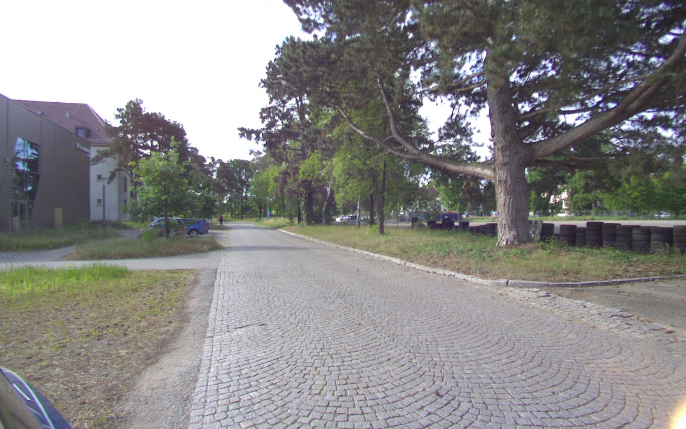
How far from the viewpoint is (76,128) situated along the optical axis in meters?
56.5

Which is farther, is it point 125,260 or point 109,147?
point 109,147

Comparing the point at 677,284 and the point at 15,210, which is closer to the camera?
the point at 677,284

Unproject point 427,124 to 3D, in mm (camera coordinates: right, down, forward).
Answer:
(5100, -5259, 23250)

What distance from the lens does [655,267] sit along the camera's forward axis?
894 centimetres

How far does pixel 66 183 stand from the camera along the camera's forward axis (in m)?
39.4

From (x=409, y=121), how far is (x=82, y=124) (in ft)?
194

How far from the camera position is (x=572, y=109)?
14.6m

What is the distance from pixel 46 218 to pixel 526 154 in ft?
130

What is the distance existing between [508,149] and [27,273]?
13275mm

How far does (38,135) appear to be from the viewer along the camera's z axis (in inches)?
1326

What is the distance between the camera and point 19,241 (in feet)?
58.1

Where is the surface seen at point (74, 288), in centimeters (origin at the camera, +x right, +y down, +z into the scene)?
(-546, 147, 801)

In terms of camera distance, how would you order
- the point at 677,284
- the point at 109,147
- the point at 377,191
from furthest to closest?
the point at 109,147
the point at 377,191
the point at 677,284

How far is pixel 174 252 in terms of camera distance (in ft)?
52.9

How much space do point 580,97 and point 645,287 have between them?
12.5 feet

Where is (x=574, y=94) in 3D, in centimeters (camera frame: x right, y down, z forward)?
(389, -195, 646)

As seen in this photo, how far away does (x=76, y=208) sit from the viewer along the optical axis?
41.9 m

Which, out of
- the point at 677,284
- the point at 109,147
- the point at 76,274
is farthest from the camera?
the point at 109,147

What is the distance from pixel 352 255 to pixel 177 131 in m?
51.4

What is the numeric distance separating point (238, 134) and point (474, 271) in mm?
31730

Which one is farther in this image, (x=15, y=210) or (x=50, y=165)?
(x=50, y=165)

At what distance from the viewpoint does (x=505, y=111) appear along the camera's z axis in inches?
474
